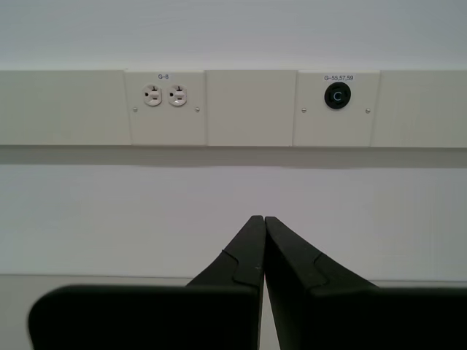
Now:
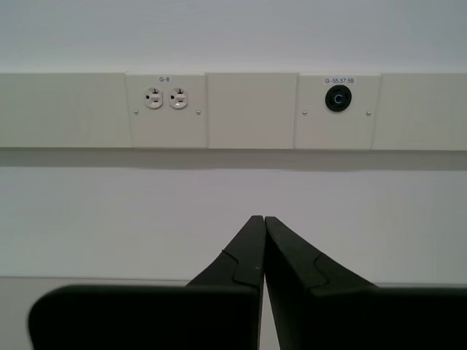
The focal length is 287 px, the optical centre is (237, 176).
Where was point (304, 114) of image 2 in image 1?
[303, 111]
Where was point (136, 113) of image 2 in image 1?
[135, 110]
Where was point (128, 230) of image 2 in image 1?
[128, 228]
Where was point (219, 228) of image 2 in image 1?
[218, 226]
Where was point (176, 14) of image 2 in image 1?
[175, 11]
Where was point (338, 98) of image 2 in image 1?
[337, 96]
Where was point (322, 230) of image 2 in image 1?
[322, 227]
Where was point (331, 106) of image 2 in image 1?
[330, 104]
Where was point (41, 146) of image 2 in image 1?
[41, 144]
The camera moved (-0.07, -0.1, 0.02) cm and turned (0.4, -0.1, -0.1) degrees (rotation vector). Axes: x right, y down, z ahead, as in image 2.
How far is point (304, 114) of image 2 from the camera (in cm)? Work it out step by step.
Same point in image 1: (303, 111)
Lens distortion: small
Without the rotation = (303, 111) rotated by (-0.4, 0.1, 0.1) degrees = (304, 113)
Parallax in y = 113 - 114 = -1 px, too small to triangulate
Depth ~ 44.3 cm
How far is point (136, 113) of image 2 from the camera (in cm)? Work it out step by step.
Same point in image 1: (135, 110)
Lens distortion: small
Without the rotation = (135, 110) rotated by (-0.4, 0.1, 0.1) degrees = (136, 112)
Parallax in y = 112 - 113 = -1 px, too small to triangulate
Depth ~ 43.7 cm
